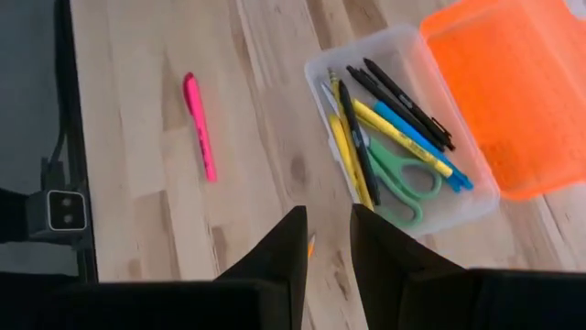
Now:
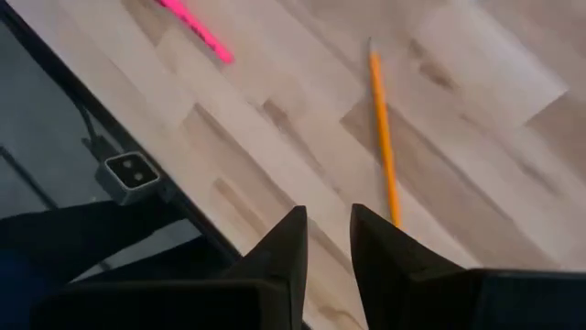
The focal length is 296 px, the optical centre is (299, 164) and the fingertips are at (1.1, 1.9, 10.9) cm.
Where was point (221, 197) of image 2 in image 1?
[126, 276]
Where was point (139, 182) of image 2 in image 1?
[64, 226]
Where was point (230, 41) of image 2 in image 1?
[221, 166]
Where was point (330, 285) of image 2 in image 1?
out of view
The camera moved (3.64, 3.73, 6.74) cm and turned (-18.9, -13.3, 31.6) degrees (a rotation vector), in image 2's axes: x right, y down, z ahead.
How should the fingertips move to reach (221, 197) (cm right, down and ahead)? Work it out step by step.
Same point in image 1: (126, 276)
Lens distortion: small
Corrected for the turn = (126, 276) rotated by (18.9, 13.3, -31.6) degrees = (262, 217)
Disparity in x = 262 − 221 = 41 px
Pixels from centre = 262 − 299 = -37 px
Depth = (focal length × move right − pixels from centre × move ahead) / disparity = (296 × 3.64 − (-37) × 6.74) / 41 = (1077.44 − (-249.38)) / 41 = 1326.82 / 41 = 32.4 cm
Right of the camera = (x − centre x) × depth / focal length = (221 − 299) × 32.4 / 296 = -8.5 cm
Down from the camera = (y − centre y) × depth / focal length = (197 − 164) × 32.4 / 296 = 3.6 cm
From the fingertips = (right, down, depth) − fingertips = (-8.5, 3.6, 32.4) − (1.1, 1.9, 10.9) = (-9.6, 1.7, 21.5) cm
Between the fingers? no
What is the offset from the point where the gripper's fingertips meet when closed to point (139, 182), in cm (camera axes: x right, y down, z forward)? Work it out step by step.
Same point in image 1: (64, 226)
Lens distortion: small
Corrected for the turn = (64, 226) rotated by (18.9, 13.3, -31.6) degrees = (197, 207)
Disparity in x = 197 − 139 = 58 px
Pixels from centre = 197 − 299 = -102 px
Depth = (focal length × move right − pixels from centre × move ahead) / disparity = (296 × 3.64 − (-102) × 6.74) / 58 = (1077.44 − (-687.48)) / 58 = 1764.92 / 58 = 30.4 cm
Right of the camera = (x − centre x) × depth / focal length = (139 − 299) × 30.4 / 296 = -16.4 cm
Down from the camera = (y − centre y) × depth / focal length = (182 − 164) × 30.4 / 296 = 1.8 cm
From the fingertips = (right, down, depth) − fingertips = (-16.4, 1.8, 30.4) − (1.1, 1.9, 10.9) = (-17.5, -0.1, 19.5) cm
Between the fingers? no
